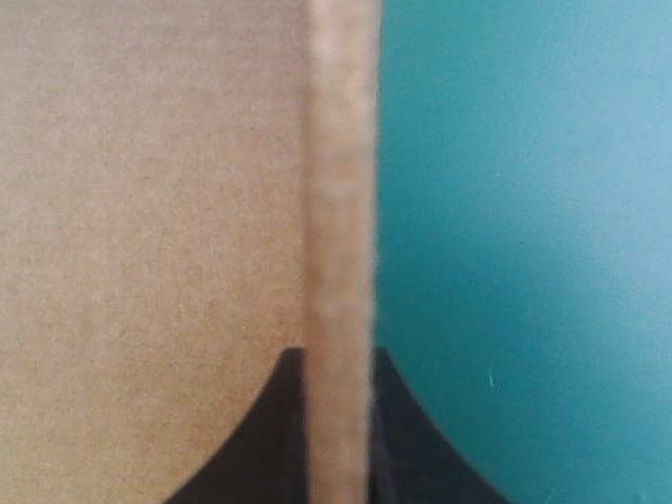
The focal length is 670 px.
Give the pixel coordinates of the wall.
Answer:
(342, 197)

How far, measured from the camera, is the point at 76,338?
16.5 centimetres

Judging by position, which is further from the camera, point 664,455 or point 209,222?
point 664,455

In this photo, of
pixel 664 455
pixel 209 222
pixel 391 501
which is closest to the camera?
pixel 391 501

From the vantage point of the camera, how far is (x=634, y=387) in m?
0.301

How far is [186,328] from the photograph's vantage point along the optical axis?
162 mm

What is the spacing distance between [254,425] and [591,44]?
0.987ft

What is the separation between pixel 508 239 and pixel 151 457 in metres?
0.215

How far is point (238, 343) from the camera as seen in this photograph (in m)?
0.161

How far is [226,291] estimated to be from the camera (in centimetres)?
15.9

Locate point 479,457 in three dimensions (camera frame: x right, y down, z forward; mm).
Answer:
(67, 96, 321)

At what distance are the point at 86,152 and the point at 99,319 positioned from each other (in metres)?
0.040

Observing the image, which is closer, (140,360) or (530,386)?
(140,360)

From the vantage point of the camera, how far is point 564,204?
0.323m

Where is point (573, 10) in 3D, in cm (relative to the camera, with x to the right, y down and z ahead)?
(11.9, -12.1, 33.4)

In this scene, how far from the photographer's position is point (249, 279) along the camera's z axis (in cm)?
15.8

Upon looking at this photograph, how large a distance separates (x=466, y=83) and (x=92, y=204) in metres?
0.242

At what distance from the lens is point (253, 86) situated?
0.148 metres
